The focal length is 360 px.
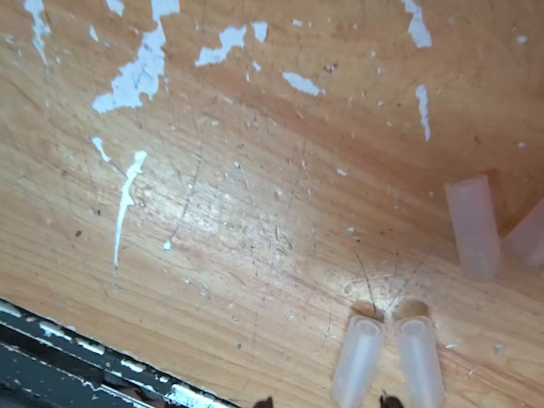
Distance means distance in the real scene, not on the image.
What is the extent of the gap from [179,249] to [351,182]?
0.258 feet

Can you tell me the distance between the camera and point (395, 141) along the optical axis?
0.439ft

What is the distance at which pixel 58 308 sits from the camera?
0.599ft

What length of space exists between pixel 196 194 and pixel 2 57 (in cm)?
9.0

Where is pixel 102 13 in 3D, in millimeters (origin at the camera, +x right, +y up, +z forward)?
(-62, 67, 149)

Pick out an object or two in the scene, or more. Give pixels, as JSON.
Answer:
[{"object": "pen caps", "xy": [474, 228]}]

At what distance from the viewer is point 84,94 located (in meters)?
0.158

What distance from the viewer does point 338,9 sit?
12.9 centimetres

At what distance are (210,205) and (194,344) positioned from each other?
6.2cm

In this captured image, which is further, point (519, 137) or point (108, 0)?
point (108, 0)

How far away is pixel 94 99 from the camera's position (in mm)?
157

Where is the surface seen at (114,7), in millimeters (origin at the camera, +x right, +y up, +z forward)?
(-57, 69, 148)

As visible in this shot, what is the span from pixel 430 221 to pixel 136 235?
0.124m

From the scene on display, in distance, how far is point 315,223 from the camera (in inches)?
5.80

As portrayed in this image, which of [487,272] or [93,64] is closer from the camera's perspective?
[487,272]

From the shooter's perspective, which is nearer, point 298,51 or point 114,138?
point 298,51

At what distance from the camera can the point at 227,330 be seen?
6.54 inches

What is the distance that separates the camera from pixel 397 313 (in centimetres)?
14.7
